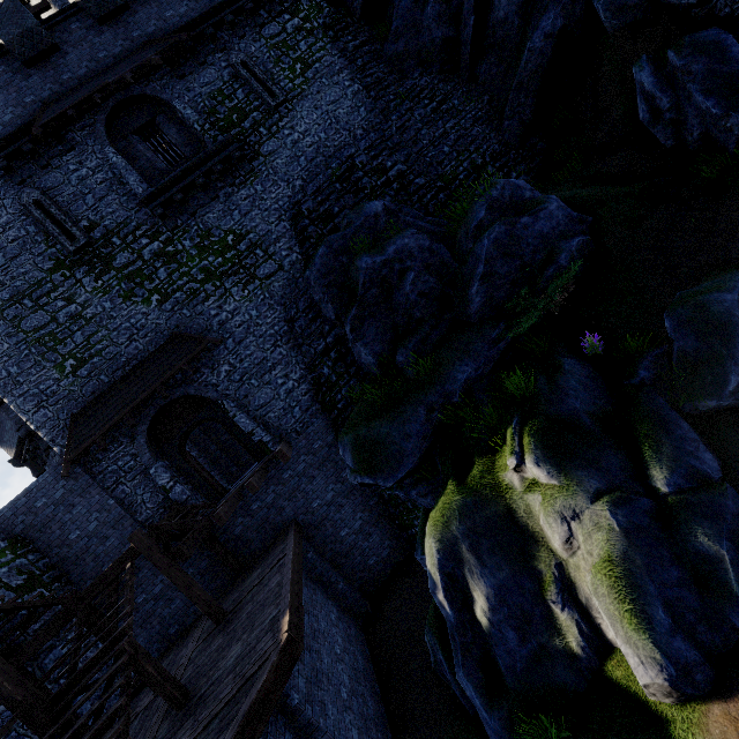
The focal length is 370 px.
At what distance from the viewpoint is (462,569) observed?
6887 mm

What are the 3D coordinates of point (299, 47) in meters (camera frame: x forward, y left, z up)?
(15.30, 2.89, 13.32)

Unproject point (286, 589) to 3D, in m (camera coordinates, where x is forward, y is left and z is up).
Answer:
(8.25, 1.84, -4.91)

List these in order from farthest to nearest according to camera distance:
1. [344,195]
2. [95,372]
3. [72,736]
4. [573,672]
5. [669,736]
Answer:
[344,195]
[95,372]
[72,736]
[573,672]
[669,736]

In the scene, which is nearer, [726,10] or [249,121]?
[726,10]

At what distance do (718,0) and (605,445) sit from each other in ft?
38.7

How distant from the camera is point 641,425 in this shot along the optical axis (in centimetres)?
677

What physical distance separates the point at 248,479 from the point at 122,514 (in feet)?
18.1

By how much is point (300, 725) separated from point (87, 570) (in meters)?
9.69

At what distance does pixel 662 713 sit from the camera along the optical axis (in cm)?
488

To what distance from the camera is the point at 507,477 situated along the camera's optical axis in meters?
7.33

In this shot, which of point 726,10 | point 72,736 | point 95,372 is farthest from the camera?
point 95,372

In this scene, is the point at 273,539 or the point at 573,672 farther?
the point at 273,539

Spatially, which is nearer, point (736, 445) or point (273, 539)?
point (736, 445)

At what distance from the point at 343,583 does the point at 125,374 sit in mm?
10469

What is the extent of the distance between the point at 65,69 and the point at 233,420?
13888 millimetres

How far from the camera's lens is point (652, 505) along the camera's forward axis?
19.5 ft

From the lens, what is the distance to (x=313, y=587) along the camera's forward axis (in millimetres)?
11711

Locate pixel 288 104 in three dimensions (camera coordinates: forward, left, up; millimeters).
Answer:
(14969, 3298, 10735)

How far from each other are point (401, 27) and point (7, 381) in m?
20.1

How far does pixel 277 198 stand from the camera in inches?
571

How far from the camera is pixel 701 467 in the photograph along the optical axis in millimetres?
6090

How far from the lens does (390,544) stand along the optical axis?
13.9 metres
